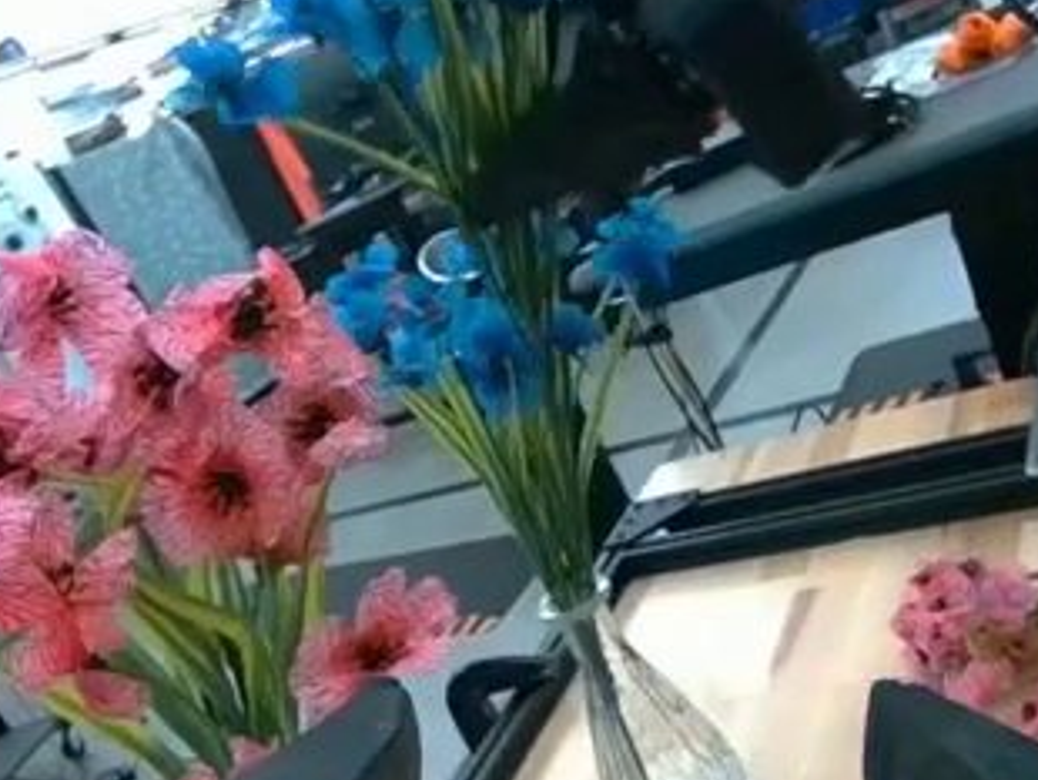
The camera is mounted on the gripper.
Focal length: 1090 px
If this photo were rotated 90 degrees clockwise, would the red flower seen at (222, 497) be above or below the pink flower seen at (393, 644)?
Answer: Above
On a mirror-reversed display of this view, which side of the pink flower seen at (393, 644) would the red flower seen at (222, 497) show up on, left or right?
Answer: Right
